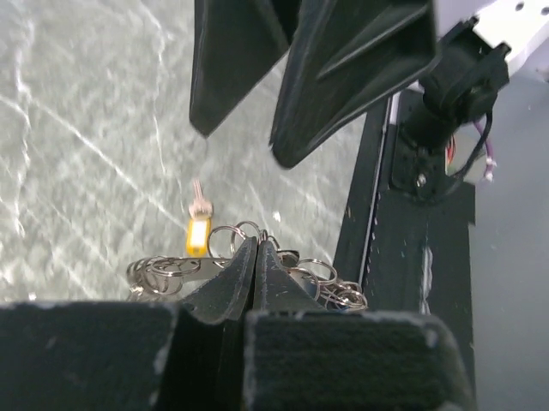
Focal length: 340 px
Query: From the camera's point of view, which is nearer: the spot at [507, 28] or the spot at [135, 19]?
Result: spot at [507, 28]
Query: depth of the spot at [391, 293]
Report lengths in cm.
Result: 34.6
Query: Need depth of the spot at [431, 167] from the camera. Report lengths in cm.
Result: 43.4
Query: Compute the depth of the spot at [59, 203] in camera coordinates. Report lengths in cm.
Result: 34.8
